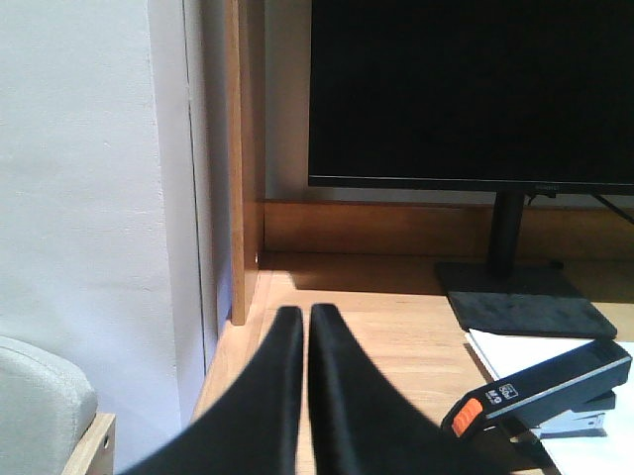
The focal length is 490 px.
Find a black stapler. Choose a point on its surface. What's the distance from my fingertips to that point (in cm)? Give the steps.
Where the fingertips would meet: pixel (307, 337), depth ≈ 12.0 cm
Black stapler: pixel (558, 398), depth ≈ 36.5 cm
Ahead = object depth − fingertip depth = 36.5 − 12.0 = 24.5 cm
Right of the fingertips ≈ 18.6 cm
Down from the fingertips ≈ 10.5 cm
Straight-line distance = √(ahead² + right² + down²) = √(24.5² + 18.6² + 10.5²) = 32.5 cm
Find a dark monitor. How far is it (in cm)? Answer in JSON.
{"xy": [505, 98], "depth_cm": 52.6}
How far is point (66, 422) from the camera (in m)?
0.482
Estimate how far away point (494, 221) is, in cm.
66.7
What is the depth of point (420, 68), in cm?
51.8
